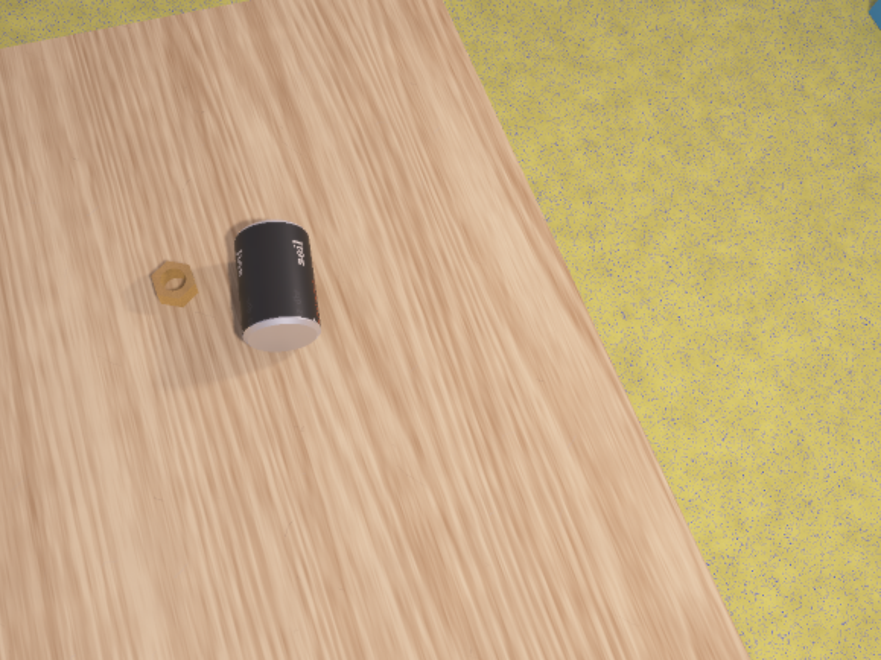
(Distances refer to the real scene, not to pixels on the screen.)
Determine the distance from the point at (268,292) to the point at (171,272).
13.0 centimetres
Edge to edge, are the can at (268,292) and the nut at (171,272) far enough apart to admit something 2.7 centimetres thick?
yep
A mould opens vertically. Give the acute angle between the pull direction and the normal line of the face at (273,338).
90°
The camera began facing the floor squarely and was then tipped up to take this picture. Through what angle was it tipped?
25°
